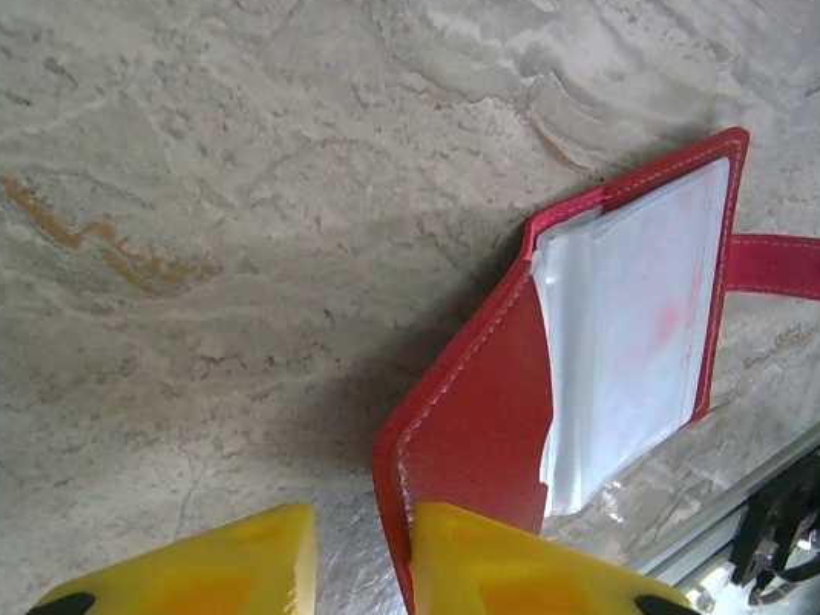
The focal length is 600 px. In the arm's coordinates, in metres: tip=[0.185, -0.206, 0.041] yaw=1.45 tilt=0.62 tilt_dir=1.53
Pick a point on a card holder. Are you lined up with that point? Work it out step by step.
Card holder: at (471, 431)
Going straight down, the gripper lands at: (267, 437)
Error right in the picture ≈ 0.044 m
Error up in the picture ≈ -0.010 m
Picture right, in the arm's axes = (cos(yaw), sin(yaw)) = (cos(1.45), sin(1.45)) = (0.121, 0.993)
Picture up, in the arm's axes = (-sin(yaw), cos(yaw)) = (-0.993, 0.121)
Move = error right * picture right + error up * picture up = 0.044 * (0.121, 0.993) + (-0.010) * (-0.993, 0.121) = (0.015, 0.042) m
New position = tip + move = (0.185, -0.206) + (0.015, 0.042) = (0.200, -0.164) m
Length of the move = sqrt(0.015^2 + 0.042^2) = 0.045 m
Lined up (within 0.02 m)? 0.045 >= 0.02, so no
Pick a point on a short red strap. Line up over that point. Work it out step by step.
Short red strap: at (777, 266)
Going straight down, the gripper lands at: (267, 437)
Error right in the picture ≈ 0.170 m
Error up in the picture ≈ 0.005 m
Picture right, in the arm's axes = (cos(yaw), sin(yaw)) = (cos(1.45), sin(1.45)) = (0.121, 0.993)
Picture up, in the arm's axes = (-sin(yaw), cos(yaw)) = (-0.993, 0.121)
Move = error right * picture right + error up * picture up = 0.170 * (0.121, 0.993) + 0.005 * (-0.993, 0.121) = (0.016, 0.169) m
New position = tip + move = (0.185, -0.206) + (0.016, 0.169) = (0.201, -0.037) m
Length of the move = sqrt(0.016^2 + 0.169^2) = 0.170 m
Lined up to begin with (within 0.02 m)? 0.170 >= 0.02, so no
